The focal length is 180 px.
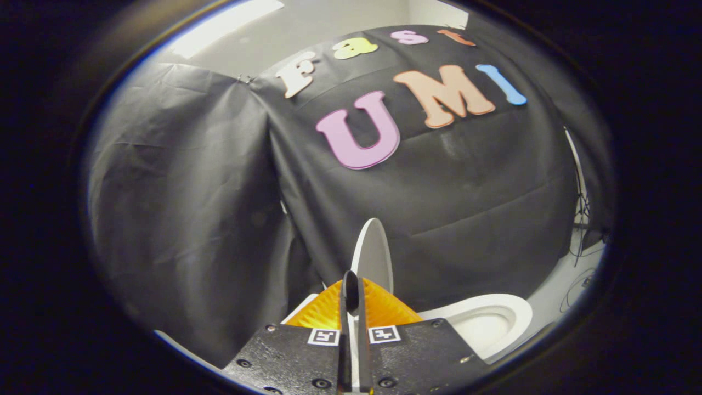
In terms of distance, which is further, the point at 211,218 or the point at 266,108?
the point at 266,108

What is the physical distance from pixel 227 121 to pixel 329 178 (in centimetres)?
57.5

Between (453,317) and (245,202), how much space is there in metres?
0.81

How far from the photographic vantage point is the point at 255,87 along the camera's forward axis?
73.2 centimetres

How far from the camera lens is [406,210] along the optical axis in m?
0.55

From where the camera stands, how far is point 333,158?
617 millimetres

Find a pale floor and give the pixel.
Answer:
(559, 285)

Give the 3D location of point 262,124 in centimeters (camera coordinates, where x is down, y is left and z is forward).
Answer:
(-41.5, 43.5, 66.5)

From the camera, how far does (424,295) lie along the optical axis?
556mm

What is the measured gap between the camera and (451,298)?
1.699ft

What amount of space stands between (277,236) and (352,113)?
569mm

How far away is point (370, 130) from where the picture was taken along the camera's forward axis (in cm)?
55.7

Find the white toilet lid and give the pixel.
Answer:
(374, 253)

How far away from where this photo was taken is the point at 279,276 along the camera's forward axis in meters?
0.48

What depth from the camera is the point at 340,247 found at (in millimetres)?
630

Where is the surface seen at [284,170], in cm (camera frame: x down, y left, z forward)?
(-14.7, 29.2, 67.4)

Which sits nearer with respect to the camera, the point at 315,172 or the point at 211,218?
the point at 211,218

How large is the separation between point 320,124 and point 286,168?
0.24 meters

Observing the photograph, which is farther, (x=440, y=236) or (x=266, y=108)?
(x=266, y=108)
